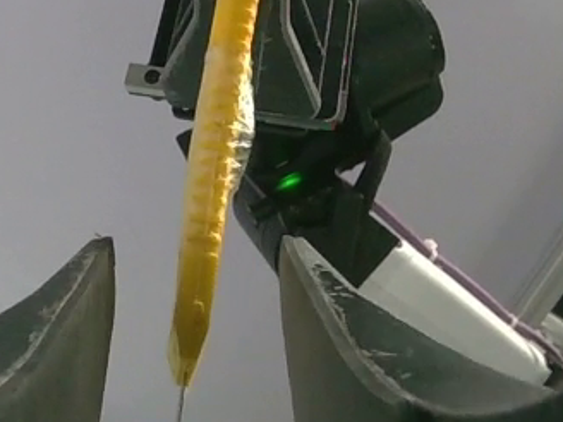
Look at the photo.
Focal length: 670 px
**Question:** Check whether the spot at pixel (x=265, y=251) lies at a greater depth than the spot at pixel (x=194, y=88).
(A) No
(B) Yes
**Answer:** B

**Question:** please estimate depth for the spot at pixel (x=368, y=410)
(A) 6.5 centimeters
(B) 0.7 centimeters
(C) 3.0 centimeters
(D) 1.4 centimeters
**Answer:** A

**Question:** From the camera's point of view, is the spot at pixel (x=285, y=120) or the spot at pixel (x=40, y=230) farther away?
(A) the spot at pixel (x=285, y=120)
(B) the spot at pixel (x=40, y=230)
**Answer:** B

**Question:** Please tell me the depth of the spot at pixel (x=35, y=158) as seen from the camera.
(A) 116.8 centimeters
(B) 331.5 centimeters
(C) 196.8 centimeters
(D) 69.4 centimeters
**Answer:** D

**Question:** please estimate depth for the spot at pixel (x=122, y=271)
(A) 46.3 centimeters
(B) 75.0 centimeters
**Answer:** B

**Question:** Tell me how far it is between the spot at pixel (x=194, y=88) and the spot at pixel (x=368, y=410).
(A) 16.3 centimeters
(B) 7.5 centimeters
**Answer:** A

